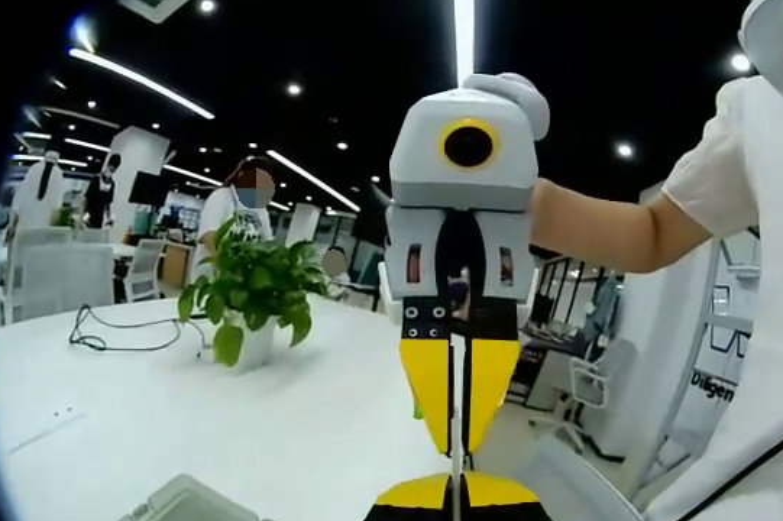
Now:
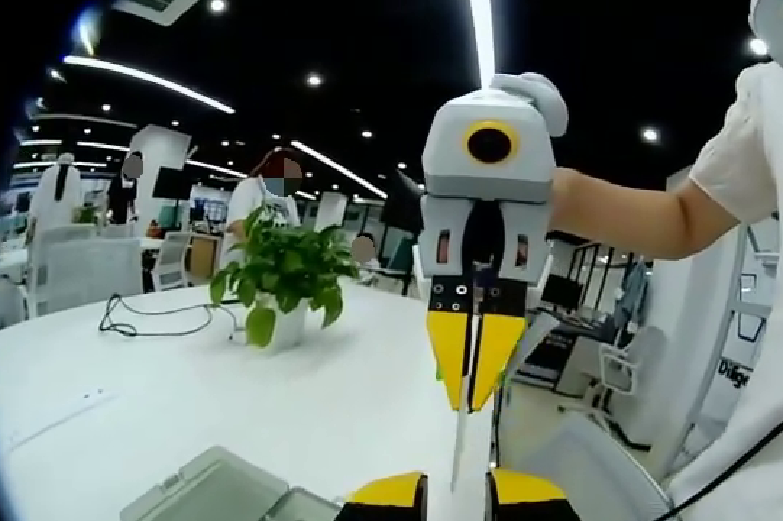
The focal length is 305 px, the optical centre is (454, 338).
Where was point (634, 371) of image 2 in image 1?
[605, 384]
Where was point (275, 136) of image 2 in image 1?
[252, 145]
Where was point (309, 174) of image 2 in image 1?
[282, 184]
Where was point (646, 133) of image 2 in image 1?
[620, 149]
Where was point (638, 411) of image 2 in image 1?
[610, 424]
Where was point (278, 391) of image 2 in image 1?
[246, 413]
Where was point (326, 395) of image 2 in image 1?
[294, 418]
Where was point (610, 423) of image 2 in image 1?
[582, 436]
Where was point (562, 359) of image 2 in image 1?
[532, 374]
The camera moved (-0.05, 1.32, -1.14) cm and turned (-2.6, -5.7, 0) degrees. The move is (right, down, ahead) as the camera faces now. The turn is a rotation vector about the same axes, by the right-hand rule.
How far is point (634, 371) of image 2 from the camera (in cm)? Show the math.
Same point in image 1: (605, 384)
Lens distortion: too large to triangulate
Depth ≈ 215.0 cm
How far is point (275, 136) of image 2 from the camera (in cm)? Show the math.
Same point in image 1: (252, 145)
Lens distortion: too large to triangulate
Depth ≈ 356.1 cm
